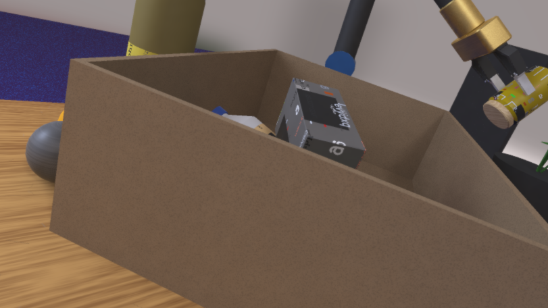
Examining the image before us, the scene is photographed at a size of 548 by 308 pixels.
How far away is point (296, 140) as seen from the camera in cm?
37.8

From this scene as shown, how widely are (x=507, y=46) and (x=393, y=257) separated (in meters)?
0.682

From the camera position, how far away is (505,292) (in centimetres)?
26.4

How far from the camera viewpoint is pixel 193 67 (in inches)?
19.81

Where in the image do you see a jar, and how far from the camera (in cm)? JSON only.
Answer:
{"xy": [517, 100], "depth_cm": 79.2}

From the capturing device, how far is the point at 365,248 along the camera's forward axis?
0.284m

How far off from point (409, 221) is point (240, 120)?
277 millimetres

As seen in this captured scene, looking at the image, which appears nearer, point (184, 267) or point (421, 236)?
point (421, 236)

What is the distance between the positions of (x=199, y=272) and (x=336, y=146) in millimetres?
166

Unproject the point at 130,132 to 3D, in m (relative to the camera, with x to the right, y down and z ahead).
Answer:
(-0.117, -0.018, 0.315)

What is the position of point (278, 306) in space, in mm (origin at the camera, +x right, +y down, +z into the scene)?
(4, 127, 320)

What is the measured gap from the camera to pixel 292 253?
0.993 feet

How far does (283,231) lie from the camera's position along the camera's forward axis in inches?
11.80

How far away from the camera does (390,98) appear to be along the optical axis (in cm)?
81.6

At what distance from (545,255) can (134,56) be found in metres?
0.384

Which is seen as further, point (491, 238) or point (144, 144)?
point (144, 144)

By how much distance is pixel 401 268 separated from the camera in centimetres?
28.0

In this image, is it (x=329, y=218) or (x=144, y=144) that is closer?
(x=329, y=218)
